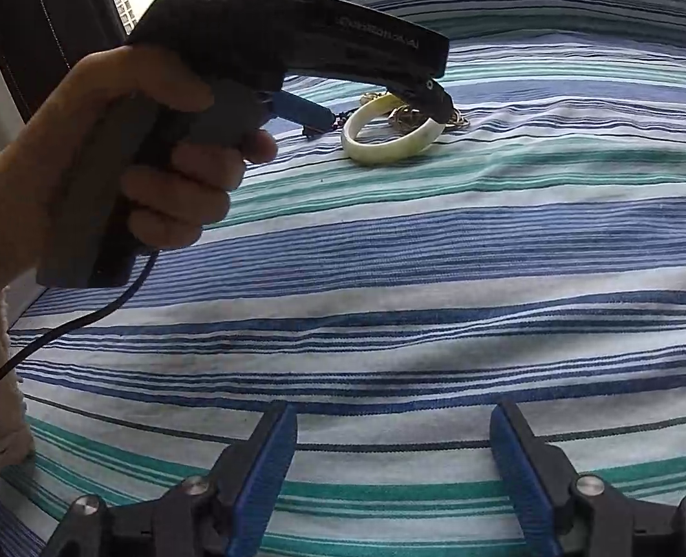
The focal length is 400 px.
1. Distance of the spot at pixel (273, 393) from the lens? (in mm) No need to be exact.
148
2. Distance of the spot at pixel (389, 305) from the lens? (in mm) No need to be exact.
162
3. Distance of the spot at pixel (641, 168) from the lens? (in mm) No need to be exact.
177
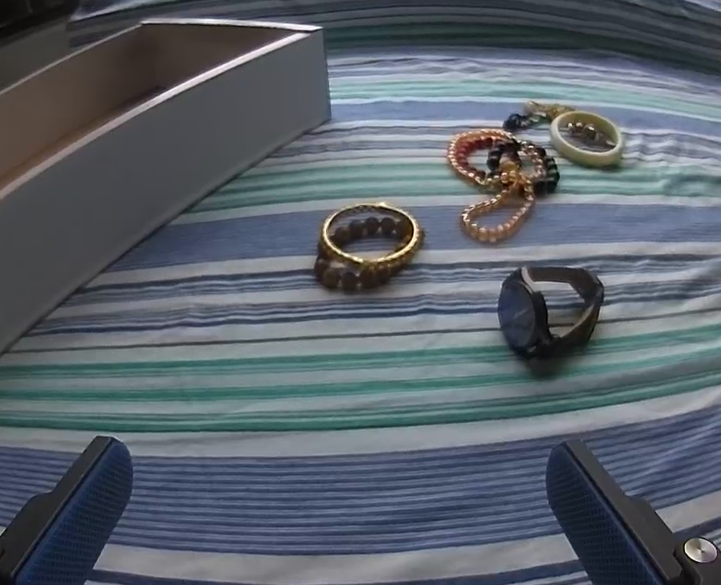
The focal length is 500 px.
4. Distance of the spot at pixel (274, 531) from the lens? (in mm) No need to be exact.
194
5. Distance of the spot at pixel (52, 335) from the lens? (in mm) No need to be exact.
272
6. Distance of the spot at pixel (1, 305) from the lens? (in mm) No need to be exact.
247
